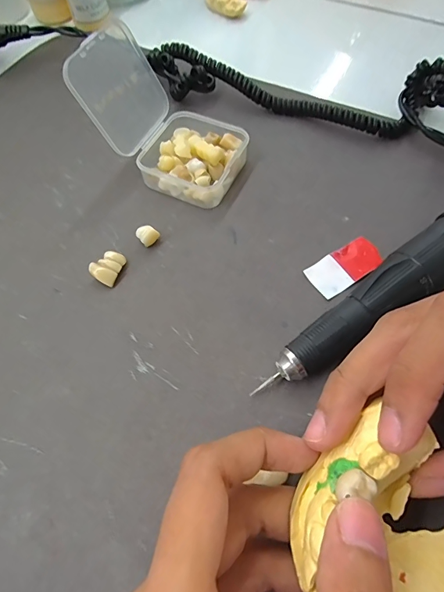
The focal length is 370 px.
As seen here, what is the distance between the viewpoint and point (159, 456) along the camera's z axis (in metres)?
0.158

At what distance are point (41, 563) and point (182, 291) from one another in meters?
0.127

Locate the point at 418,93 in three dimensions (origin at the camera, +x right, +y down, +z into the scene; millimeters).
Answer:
(127, -131, 239)

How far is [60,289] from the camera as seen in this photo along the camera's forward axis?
0.191 metres

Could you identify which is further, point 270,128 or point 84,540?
point 270,128

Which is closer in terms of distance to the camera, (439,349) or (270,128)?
(439,349)

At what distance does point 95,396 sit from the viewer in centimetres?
17.0

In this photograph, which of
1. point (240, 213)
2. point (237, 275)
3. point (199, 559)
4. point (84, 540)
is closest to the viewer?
point (199, 559)

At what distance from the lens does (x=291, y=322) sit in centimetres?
18.6

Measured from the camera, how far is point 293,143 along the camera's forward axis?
24.5cm

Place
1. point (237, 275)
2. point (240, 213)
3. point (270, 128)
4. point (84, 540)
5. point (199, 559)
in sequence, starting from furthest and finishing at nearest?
point (270, 128) → point (240, 213) → point (237, 275) → point (84, 540) → point (199, 559)

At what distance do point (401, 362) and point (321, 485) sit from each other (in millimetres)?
49

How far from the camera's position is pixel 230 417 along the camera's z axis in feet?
0.531

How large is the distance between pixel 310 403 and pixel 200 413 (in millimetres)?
49

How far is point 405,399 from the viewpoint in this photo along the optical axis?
101mm

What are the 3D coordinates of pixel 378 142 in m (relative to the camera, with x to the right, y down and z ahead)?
(0.103, -0.102, 0.244)

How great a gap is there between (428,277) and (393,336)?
6.5 centimetres

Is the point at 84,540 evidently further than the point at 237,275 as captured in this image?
No

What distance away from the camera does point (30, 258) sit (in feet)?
0.660

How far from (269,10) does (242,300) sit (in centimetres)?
34.3

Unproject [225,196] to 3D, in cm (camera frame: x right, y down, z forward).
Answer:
(0.2, -6.1, 22.5)

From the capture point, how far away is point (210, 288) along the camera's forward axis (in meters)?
0.195

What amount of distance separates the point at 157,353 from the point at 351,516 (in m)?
0.106
